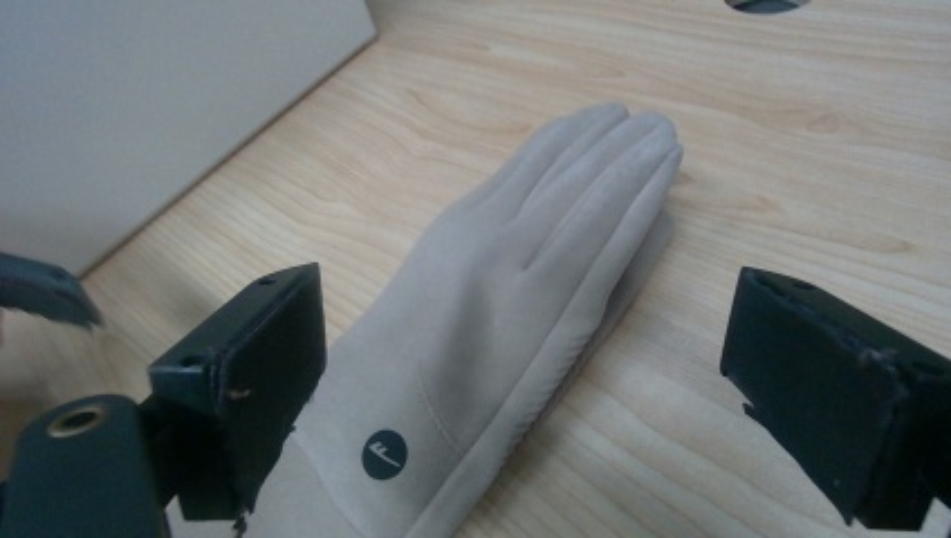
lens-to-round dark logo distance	16 centimetres
